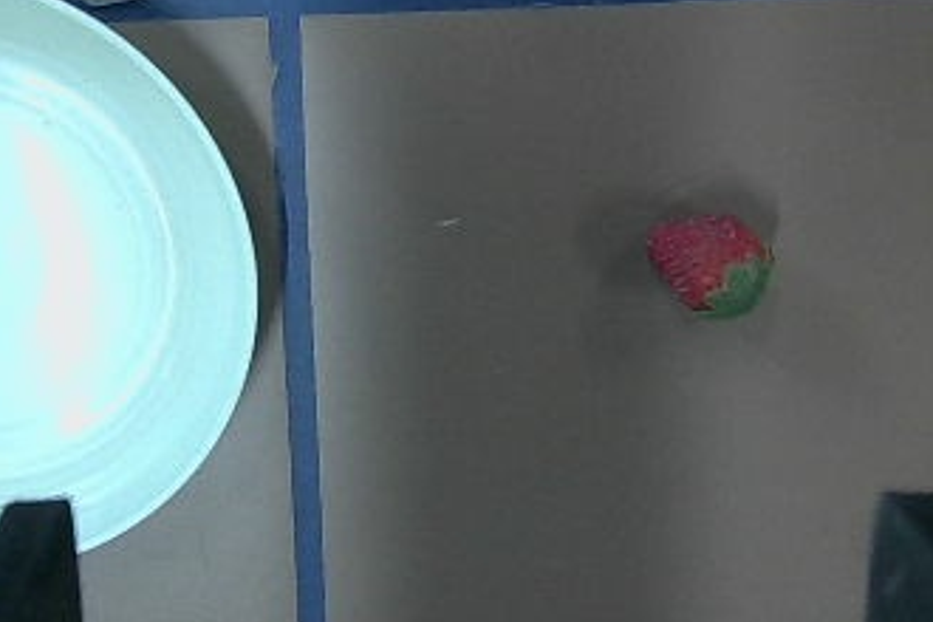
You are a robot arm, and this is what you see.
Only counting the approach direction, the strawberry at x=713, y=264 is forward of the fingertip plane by 0.243 metres.
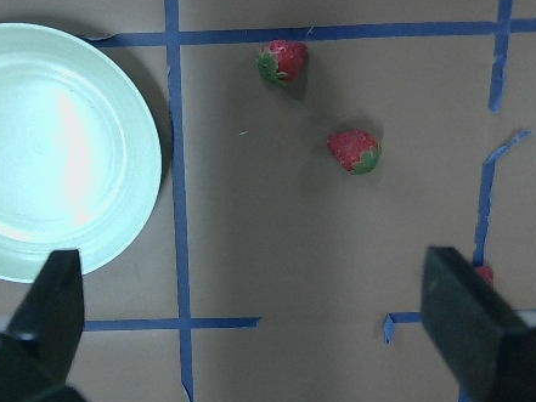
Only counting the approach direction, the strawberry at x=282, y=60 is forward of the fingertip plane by 0.237 metres.
